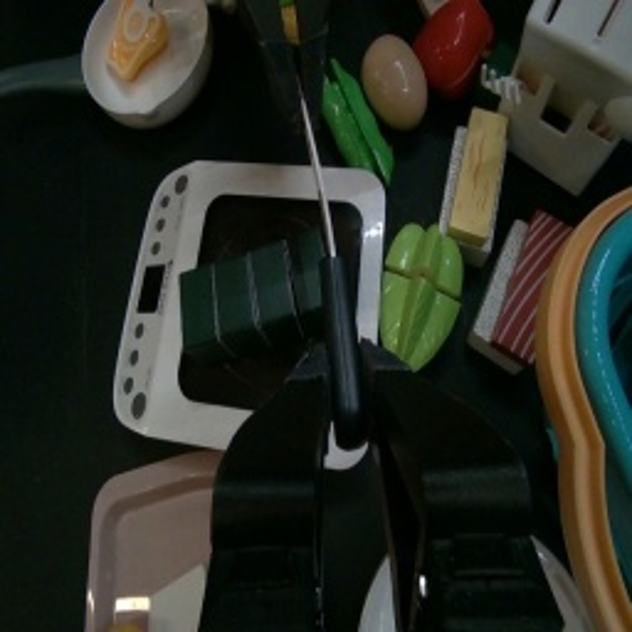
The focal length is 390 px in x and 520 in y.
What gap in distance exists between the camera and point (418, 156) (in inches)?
12.24

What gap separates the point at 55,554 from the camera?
264 millimetres

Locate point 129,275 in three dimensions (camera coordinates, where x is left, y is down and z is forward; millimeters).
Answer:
(154, -24, 314)

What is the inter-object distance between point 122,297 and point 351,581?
0.768ft

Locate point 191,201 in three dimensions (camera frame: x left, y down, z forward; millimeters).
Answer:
(99, -66, 302)

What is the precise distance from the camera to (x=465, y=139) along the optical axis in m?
0.284

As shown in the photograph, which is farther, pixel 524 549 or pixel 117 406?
pixel 117 406

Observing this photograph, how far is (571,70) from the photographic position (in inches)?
8.61

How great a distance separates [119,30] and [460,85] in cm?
30.0

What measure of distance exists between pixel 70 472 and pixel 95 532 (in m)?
0.042

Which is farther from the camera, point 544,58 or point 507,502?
point 544,58

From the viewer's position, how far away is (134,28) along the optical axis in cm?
34.8

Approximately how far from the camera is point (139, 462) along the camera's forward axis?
0.273 meters

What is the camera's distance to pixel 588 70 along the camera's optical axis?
21.3 centimetres

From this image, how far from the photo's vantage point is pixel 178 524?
261 millimetres

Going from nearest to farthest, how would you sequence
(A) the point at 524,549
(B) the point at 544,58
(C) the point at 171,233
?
(A) the point at 524,549 → (B) the point at 544,58 → (C) the point at 171,233

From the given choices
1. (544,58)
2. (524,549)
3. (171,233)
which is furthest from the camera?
(171,233)

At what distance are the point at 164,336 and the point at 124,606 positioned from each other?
0.440ft

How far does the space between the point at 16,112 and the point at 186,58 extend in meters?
0.182

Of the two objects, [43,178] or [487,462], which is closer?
[487,462]

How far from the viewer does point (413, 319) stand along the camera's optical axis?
0.249 m

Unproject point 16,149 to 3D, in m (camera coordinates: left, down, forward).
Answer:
(0.286, -0.117, 0.364)
